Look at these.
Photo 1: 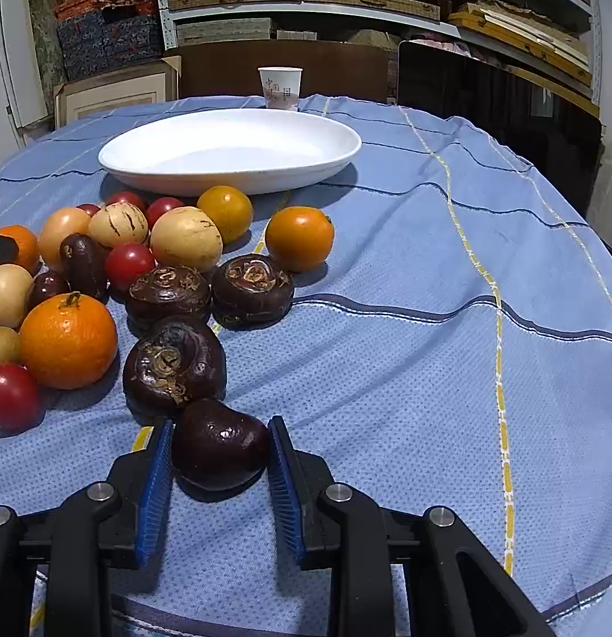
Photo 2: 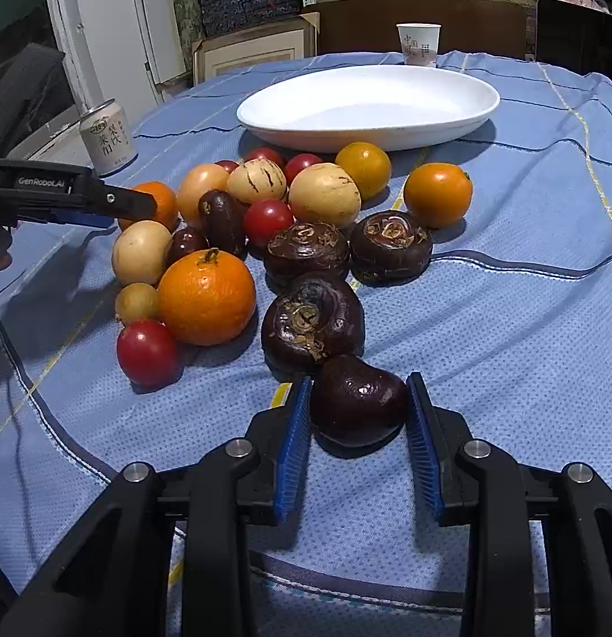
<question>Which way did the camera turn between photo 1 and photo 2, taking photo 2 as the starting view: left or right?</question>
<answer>right</answer>
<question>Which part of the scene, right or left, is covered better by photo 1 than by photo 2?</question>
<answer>right</answer>
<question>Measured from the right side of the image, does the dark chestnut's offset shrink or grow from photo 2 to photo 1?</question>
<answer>grow</answer>
